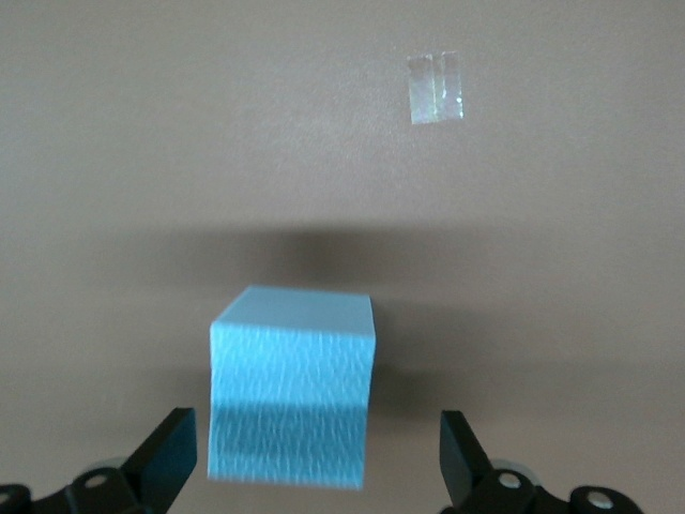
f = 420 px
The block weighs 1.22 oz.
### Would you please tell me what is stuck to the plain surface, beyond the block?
A small clear strip that looks like tape is stuck on the surface.

### In the end effector frame, what up/down move lines me up with the blue block at pixel (291, 398), in meters?
0.016 m up

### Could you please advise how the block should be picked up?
Grip it gently on two opposite sides and avoid squeezing hard, as it looks like it could be soft foam.

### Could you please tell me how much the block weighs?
1.22 oz

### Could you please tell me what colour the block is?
The block is blue.

